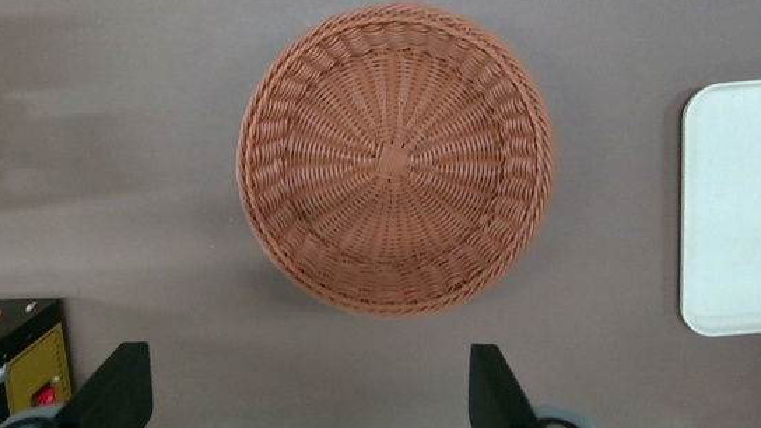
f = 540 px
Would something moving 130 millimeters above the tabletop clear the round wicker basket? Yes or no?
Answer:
yes
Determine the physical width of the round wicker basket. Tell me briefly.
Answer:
About 288 millimeters, judging by the image.
